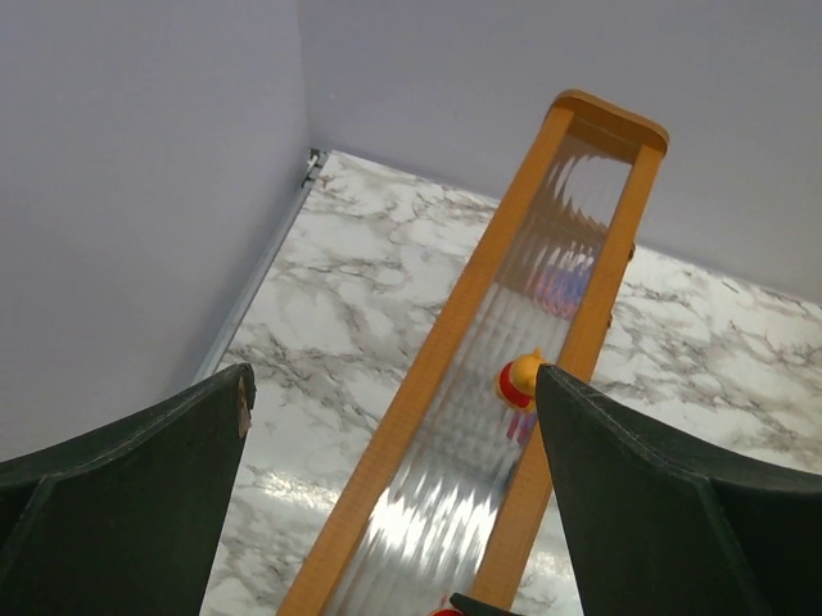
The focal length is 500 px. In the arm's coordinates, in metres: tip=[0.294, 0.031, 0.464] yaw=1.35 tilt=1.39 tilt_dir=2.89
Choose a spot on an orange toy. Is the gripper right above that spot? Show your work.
Orange toy: at (515, 384)
Where the gripper would land: (363, 481)
Gap right in the image: about 0.085 m
Gap up in the image: about 0.052 m
Image right, in the arm's axes = (cos(yaw), sin(yaw)) = (cos(1.35), sin(1.35)) = (0.219, 0.976)
Image up, in the arm's axes = (-sin(yaw), cos(yaw)) = (-0.976, 0.219)
Move = gap right * image right + gap up * image up = 0.085 * (0.219, 0.976) + 0.052 * (-0.976, 0.219) = (-0.032, 0.094) m
New position = tip + move = (0.294, 0.031) + (-0.032, 0.094) = (0.262, 0.125) m
Length of the move = sqrt((-0.032)^2 + 0.094^2) = 0.099 m
Lined up (within 0.02 m)? 0.099 >= 0.02, so no
